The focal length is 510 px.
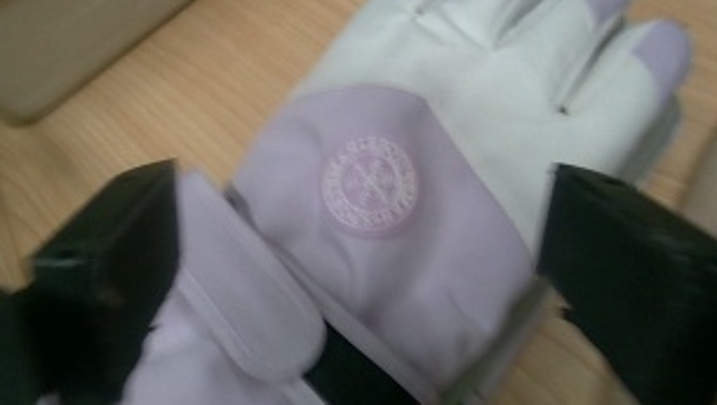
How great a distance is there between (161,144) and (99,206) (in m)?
0.192

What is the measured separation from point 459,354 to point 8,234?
8.98 inches

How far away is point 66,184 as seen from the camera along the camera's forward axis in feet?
0.825

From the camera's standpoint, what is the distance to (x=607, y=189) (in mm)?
86

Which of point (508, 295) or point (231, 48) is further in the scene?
point (231, 48)

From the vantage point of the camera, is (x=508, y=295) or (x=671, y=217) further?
(x=508, y=295)

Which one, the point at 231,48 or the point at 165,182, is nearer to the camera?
the point at 165,182

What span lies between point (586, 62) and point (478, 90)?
37mm

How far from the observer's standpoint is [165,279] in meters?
0.085

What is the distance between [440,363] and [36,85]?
0.836 feet

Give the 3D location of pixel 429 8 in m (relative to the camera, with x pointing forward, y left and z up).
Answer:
(0.176, -0.024, 0.067)

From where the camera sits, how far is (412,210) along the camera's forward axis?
0.468ft

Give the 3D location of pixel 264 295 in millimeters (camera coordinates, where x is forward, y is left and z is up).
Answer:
(132, 24, -24)

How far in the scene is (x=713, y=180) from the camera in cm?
20.7

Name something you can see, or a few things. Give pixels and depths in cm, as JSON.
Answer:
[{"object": "top glove", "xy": [471, 111], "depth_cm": 16.0}]

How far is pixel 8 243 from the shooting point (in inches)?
9.43

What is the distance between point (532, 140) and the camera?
0.156 meters

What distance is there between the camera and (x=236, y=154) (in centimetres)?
24.5
